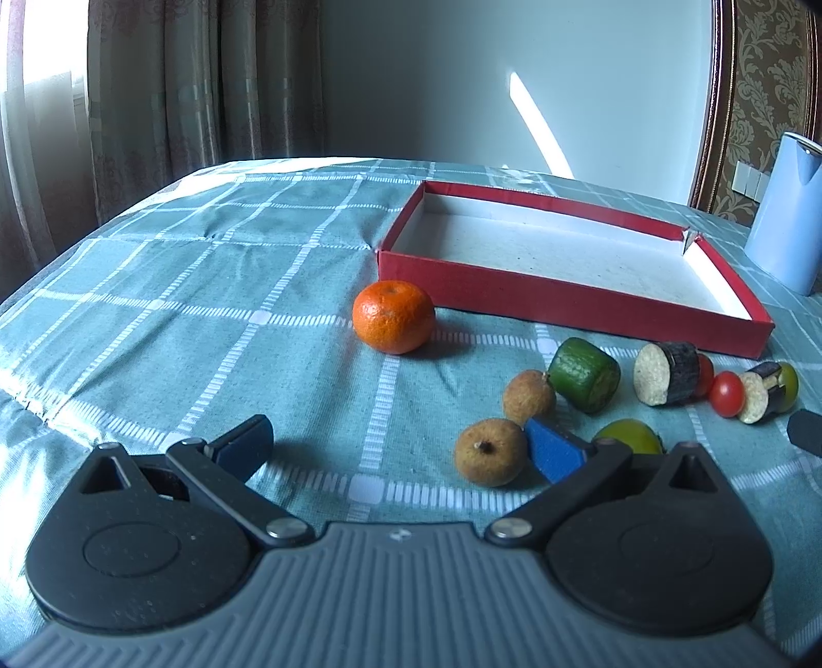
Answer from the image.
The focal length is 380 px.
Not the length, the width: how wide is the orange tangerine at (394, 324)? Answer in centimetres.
4.4 centimetres.
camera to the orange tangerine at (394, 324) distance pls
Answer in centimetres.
19.4 centimetres.
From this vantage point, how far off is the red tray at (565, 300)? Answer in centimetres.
22.0 centimetres.
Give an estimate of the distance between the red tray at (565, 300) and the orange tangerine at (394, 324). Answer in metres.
0.108 metres.
